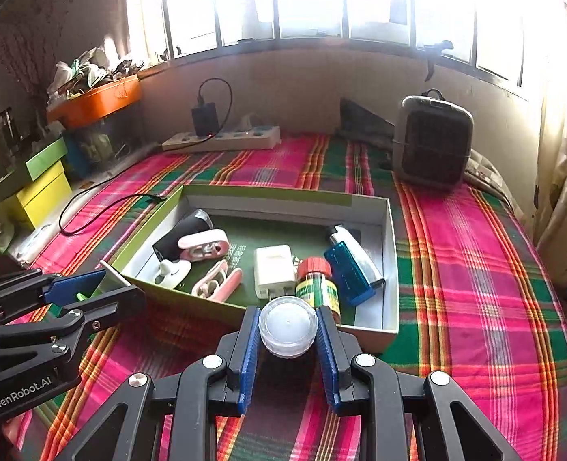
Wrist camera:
The blue lighter located at (349, 269) vs the surface at (283, 100), which is nearer the lens?
The blue lighter located at (349, 269) is in front.

Taking depth into account, what's the distance between the blue lighter located at (349, 269) and the surface at (175, 61)?
approx 62.7 centimeters

Guess how far the red-capped bottle located at (317, 281) is from the lens.
The camera is 17.0 centimeters from the red-capped bottle located at (317, 281).

